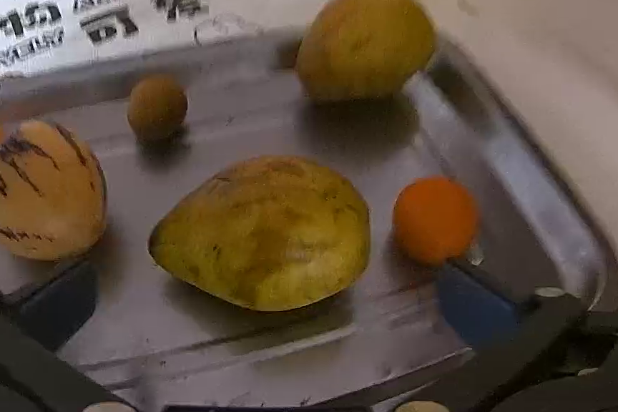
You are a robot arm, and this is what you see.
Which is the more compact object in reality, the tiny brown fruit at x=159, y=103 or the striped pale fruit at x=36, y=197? the tiny brown fruit
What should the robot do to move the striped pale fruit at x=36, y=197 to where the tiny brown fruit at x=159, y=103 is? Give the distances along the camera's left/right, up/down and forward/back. right: 3.2 centimetres; up: 3.6 centimetres; forward: 6.4 centimetres
